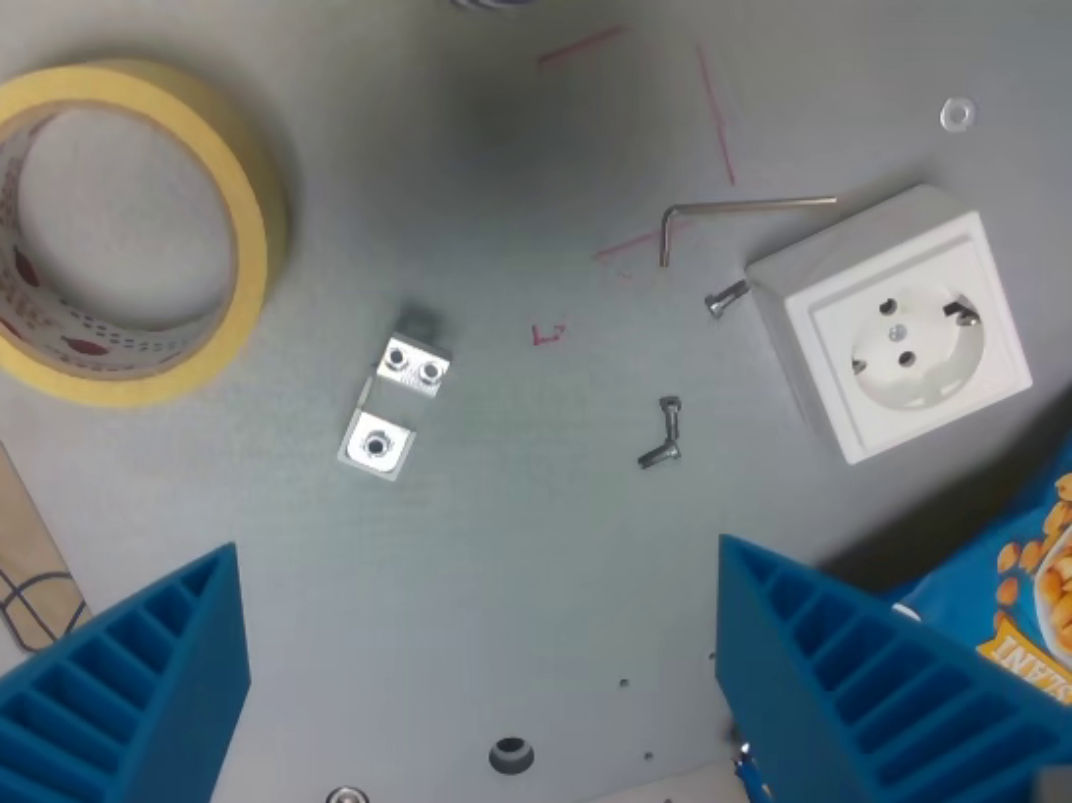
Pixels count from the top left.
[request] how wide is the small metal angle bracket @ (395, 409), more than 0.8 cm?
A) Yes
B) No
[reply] A) Yes
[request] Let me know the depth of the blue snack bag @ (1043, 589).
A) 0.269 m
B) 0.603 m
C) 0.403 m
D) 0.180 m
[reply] C) 0.403 m
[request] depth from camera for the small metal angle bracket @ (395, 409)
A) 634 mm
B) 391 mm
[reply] B) 391 mm
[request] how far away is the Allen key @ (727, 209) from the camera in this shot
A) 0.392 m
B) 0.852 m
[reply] A) 0.392 m
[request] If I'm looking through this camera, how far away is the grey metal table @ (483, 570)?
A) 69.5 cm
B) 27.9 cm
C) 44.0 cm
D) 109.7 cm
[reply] C) 44.0 cm
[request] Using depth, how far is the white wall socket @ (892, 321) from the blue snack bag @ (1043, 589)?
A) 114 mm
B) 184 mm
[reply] A) 114 mm
